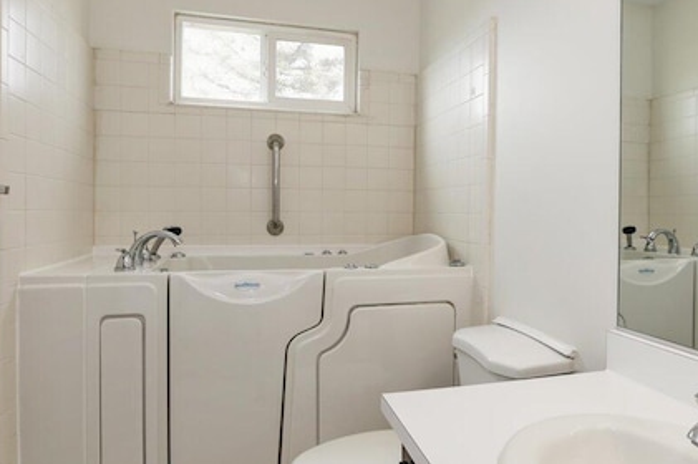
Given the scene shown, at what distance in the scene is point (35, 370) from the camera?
175cm

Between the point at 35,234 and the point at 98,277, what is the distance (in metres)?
0.32

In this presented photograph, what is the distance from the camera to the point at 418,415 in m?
0.91

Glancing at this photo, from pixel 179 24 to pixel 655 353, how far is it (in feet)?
9.01

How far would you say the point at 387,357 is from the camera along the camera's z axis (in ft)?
6.23

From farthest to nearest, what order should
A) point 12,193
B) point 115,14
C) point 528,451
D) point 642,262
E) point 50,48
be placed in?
point 115,14
point 50,48
point 12,193
point 642,262
point 528,451

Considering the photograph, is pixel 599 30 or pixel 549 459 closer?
pixel 549 459

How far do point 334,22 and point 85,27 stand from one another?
1.24 metres

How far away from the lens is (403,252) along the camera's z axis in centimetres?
267

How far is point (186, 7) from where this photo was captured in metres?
2.72

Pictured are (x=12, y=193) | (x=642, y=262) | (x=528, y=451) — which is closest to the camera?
(x=528, y=451)

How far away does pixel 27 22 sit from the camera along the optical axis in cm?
185

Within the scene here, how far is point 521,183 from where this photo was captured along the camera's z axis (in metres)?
1.66

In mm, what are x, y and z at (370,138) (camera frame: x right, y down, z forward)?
(142, -550, 2885)

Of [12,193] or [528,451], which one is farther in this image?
[12,193]

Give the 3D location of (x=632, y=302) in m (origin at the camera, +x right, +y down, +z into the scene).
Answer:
(0.70, 0.17, 1.12)

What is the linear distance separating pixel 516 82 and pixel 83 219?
6.79 ft

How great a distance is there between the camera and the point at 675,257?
3.41 feet

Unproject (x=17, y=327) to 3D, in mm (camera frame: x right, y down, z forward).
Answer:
(-1051, 308, 1736)

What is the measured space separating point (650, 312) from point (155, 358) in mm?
1575

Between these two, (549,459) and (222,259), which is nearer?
(549,459)

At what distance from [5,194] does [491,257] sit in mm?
1633

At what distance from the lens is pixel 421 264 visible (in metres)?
2.07
